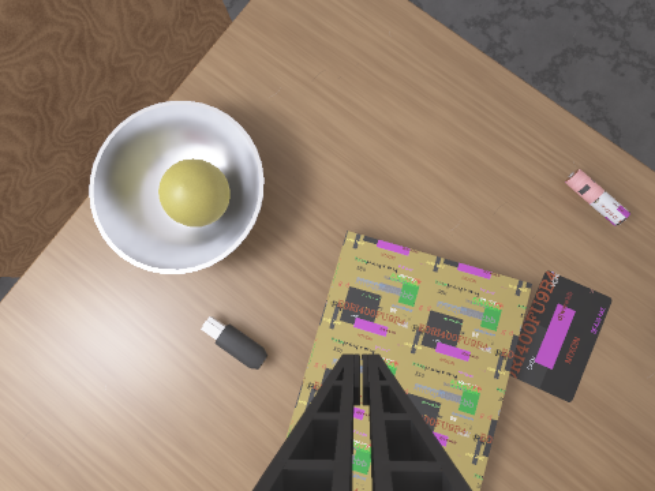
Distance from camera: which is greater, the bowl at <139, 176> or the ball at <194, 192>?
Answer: the bowl
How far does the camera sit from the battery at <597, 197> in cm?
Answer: around 33.8 cm
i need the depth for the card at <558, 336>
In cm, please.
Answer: around 34.2 cm
